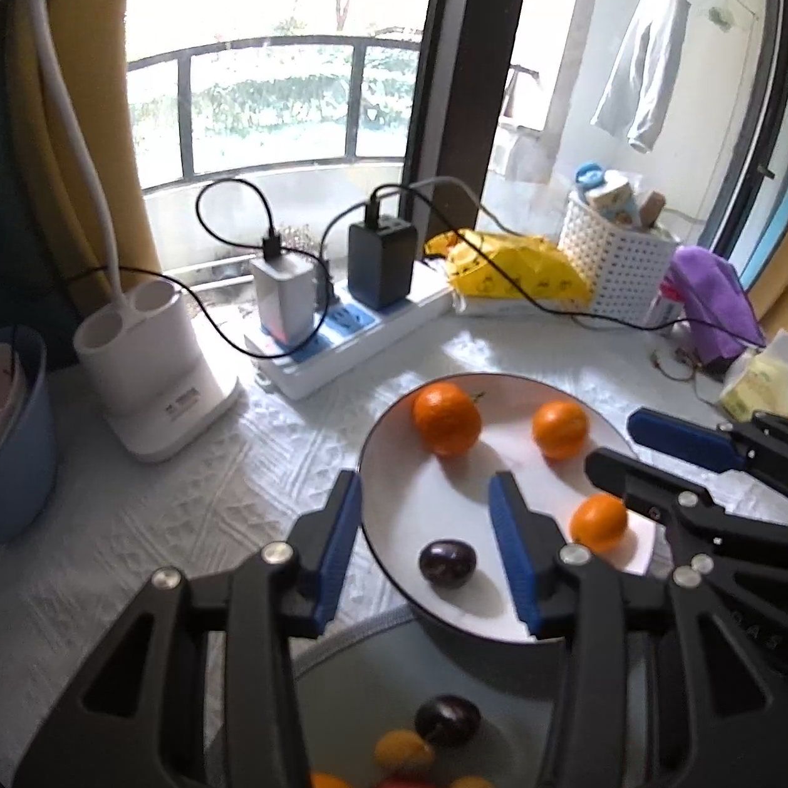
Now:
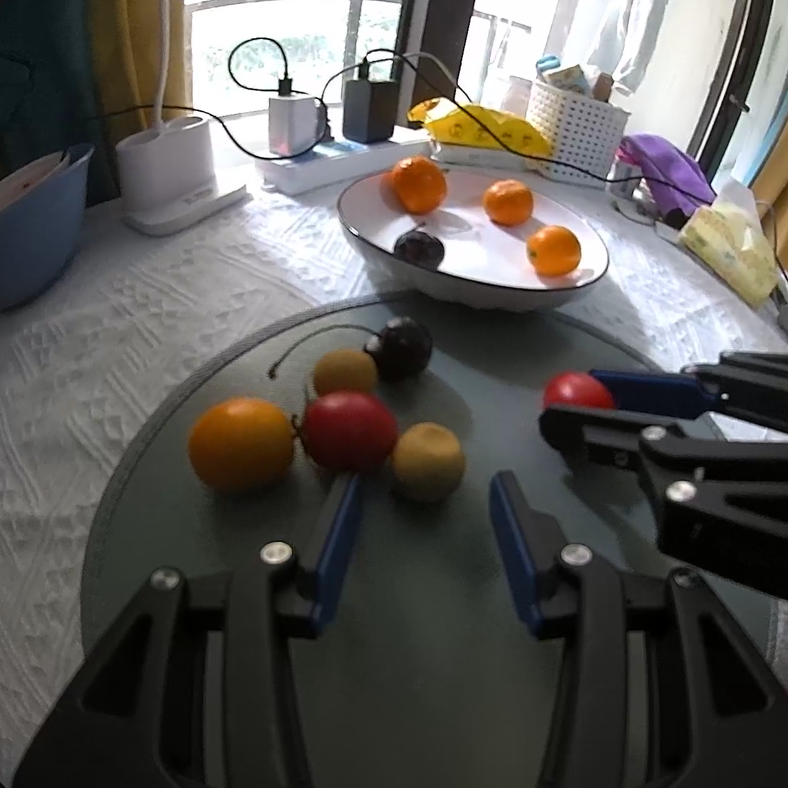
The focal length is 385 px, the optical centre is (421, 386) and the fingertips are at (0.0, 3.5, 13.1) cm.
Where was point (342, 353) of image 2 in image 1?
[396, 741]
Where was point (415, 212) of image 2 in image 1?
[444, 456]
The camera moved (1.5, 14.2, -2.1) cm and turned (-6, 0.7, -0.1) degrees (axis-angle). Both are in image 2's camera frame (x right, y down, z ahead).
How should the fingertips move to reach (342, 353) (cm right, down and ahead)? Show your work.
Same point in image 1: (396, 741)
Lens distortion: too large to triangulate
Depth by eye ~ 14.1 cm
Right of the camera = (x - centre x) * depth / focal length = (342 - 421) * 14.1 / 385 = -2.9 cm
Down from the camera = (y - centre y) * depth / focal length = (353 - 386) * 14.1 / 385 = -1.2 cm
Offset = (right, down, depth) - fingertips = (-2.9, -1.2, 14.1) - (0.0, 3.5, 13.1) = (-2.9, -4.7, 1.0) cm
Is that point where the fingertips would close? no
